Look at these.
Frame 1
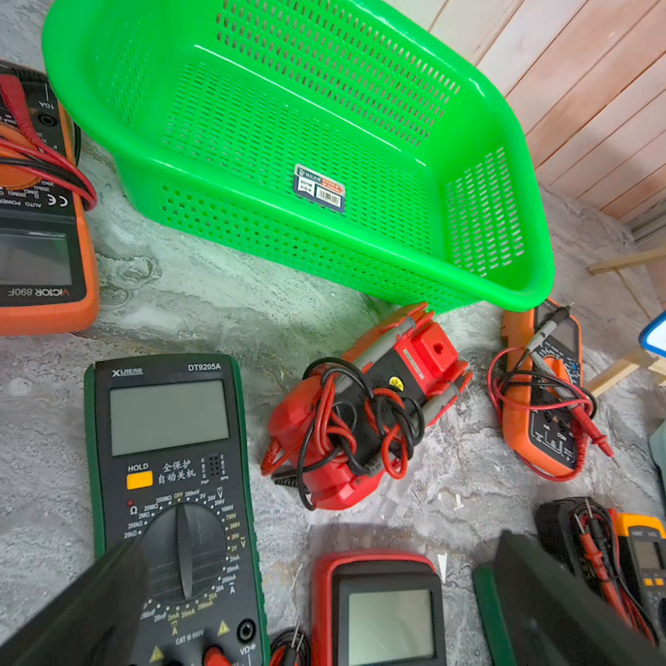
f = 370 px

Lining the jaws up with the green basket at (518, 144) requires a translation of 196 millimeters to the right and 84 millimeters up.
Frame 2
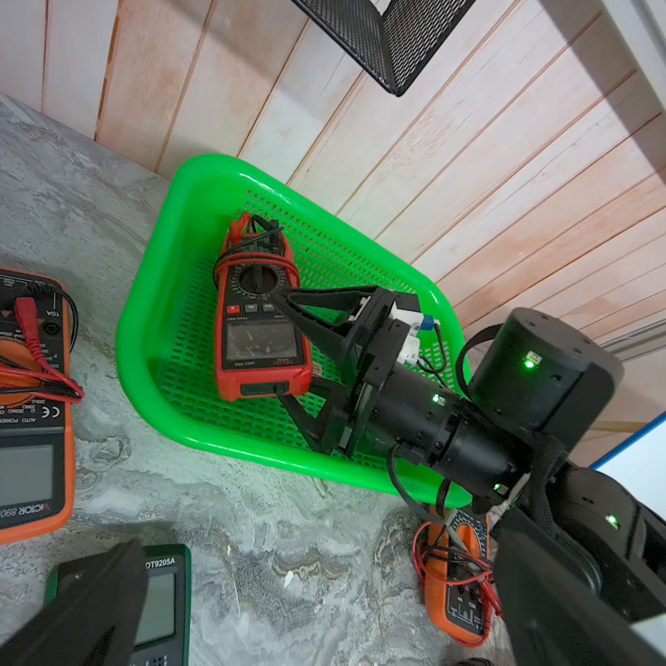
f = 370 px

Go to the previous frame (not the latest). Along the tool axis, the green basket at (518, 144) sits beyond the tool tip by 348 millimeters.
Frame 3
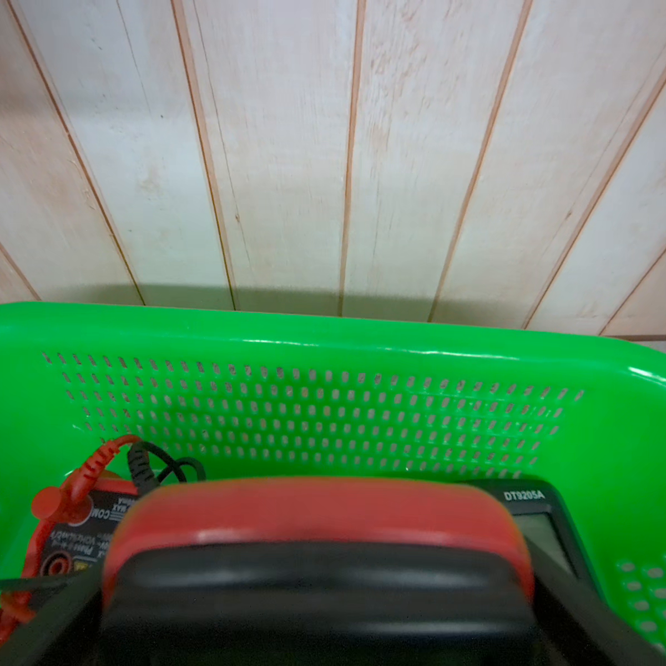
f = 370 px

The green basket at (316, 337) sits 80 millimeters from the gripper's fingertips.
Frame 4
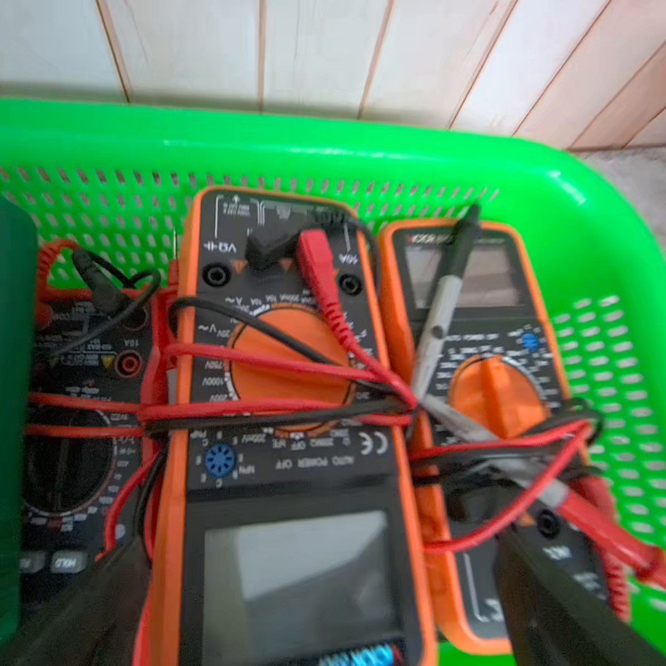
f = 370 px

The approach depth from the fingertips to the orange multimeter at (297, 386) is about 44 millimeters.
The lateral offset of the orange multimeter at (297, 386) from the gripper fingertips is 8 millimeters to the left.
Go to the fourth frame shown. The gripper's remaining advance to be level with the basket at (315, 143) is 112 millimeters.
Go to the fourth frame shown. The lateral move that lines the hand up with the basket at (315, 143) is 2 millimeters to the left.
